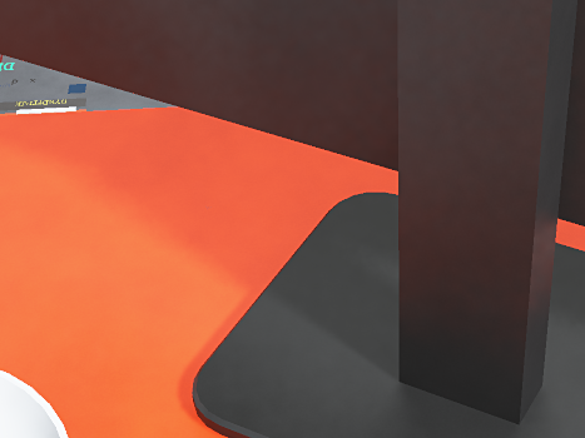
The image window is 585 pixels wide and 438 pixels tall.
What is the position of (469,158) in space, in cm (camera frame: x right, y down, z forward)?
(6.4, -2.2, 52.9)

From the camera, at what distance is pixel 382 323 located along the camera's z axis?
0.652 m

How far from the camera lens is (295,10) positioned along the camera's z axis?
56.5 cm

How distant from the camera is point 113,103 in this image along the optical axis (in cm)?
219.3

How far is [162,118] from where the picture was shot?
798 millimetres

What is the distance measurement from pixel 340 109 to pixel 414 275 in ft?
0.238

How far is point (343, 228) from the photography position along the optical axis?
2.308 ft

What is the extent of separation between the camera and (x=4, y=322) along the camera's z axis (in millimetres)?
680

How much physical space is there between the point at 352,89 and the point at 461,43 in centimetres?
8.2

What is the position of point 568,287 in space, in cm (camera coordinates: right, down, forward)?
(12.5, 3.1, 66.4)

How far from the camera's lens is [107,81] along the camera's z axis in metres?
0.644

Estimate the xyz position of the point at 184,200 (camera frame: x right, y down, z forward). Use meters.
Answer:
(-0.055, -0.009, 0.742)

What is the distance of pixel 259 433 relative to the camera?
1.987 ft

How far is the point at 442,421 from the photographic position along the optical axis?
606mm
